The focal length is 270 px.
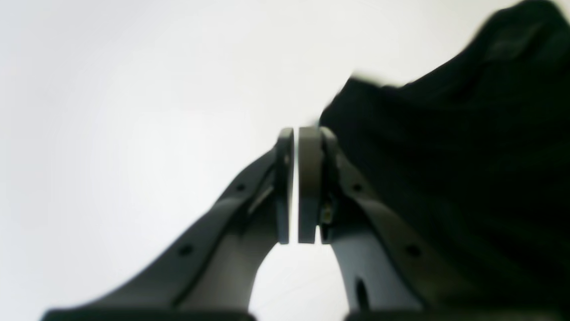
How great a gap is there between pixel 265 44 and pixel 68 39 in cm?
16.7

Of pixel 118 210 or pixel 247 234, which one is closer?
pixel 247 234

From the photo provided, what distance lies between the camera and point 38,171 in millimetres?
193

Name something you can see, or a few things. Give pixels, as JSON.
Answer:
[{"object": "T-shirt", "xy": [477, 155]}]

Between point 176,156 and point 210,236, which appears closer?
point 210,236

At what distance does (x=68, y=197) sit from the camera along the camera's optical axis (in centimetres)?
18.7

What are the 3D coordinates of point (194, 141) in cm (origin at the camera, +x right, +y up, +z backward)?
(-6.8, 1.5, -20.9)

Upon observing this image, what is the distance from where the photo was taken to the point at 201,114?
0.22 metres

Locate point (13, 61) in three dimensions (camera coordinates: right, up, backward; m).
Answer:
(-0.219, 0.080, -0.230)

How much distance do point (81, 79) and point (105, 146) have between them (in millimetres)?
68

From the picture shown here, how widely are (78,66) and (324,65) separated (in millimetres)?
206

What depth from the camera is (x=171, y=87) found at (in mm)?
228

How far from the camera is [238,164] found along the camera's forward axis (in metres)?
0.20

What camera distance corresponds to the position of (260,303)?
0.548ft

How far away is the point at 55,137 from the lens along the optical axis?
0.20 metres

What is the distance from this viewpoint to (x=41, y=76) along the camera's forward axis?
22.5 cm

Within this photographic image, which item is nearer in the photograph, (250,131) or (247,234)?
(247,234)

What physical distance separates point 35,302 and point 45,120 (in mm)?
125
